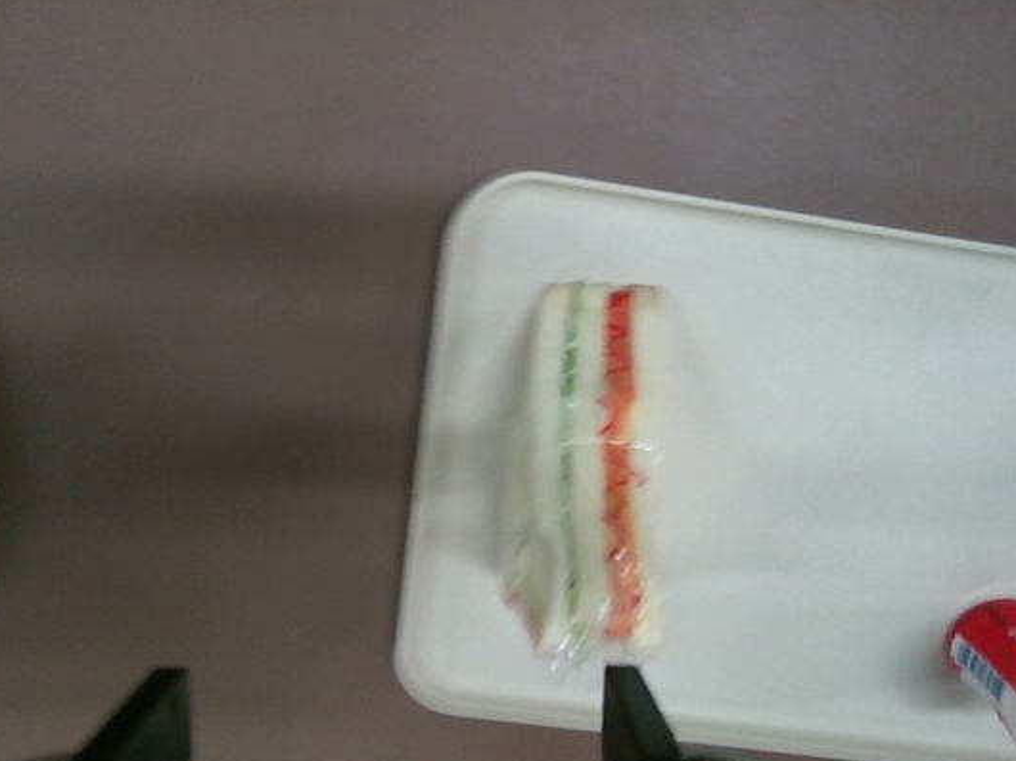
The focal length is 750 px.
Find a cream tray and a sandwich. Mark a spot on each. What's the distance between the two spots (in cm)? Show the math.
Cream tray: pixel (840, 416), depth ~ 33.9 cm
Sandwich: pixel (593, 474), depth ~ 26.2 cm
Gap across the image ~ 12.4 cm
Depth gap = 33.9 - 26.2 = 7.7 cm
Straight-line distance = sqrt(gap across the image**2 + depth gap**2) = sqrt(12.4**2 + 7.7**2) = 14.6 cm
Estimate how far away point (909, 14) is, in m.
0.296
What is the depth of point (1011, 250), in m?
0.319
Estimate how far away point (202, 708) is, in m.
0.378
